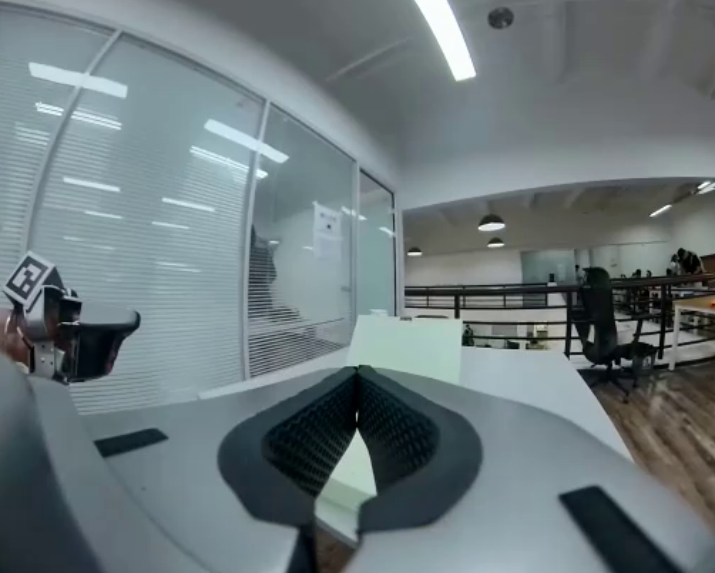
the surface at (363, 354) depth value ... 2.1 ft
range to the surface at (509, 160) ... 6.9 ft
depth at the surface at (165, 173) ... 2.5 ft
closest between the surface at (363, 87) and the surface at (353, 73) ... the surface at (353, 73)
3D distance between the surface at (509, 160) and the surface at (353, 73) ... 7.1 ft
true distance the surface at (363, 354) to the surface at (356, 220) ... 5.4 ft
